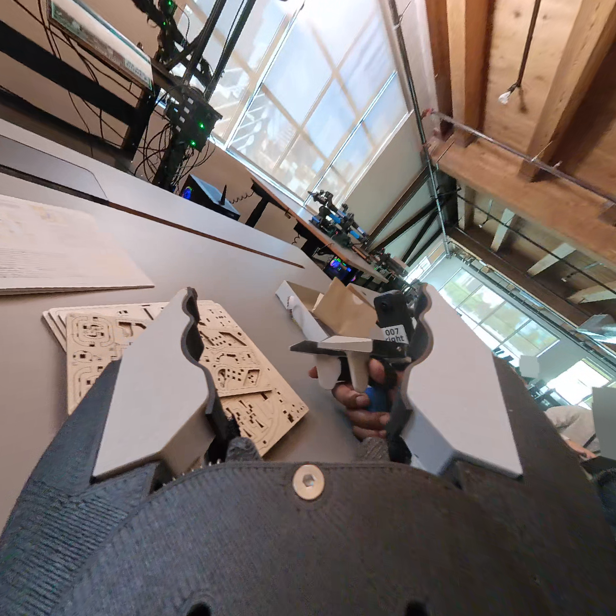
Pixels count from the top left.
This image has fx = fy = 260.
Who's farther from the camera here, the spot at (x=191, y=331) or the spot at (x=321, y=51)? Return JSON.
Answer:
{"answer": "spot at (x=321, y=51)"}
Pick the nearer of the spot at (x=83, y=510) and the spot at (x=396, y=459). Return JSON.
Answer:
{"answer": "spot at (x=83, y=510)"}
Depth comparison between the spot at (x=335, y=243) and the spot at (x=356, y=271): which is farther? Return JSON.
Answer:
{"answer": "spot at (x=356, y=271)"}
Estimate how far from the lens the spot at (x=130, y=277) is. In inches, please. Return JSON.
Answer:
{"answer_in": 11}
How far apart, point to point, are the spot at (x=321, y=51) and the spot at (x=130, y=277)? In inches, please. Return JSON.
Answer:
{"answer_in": 139}
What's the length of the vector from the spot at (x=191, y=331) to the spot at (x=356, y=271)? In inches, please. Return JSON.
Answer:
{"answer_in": 115}
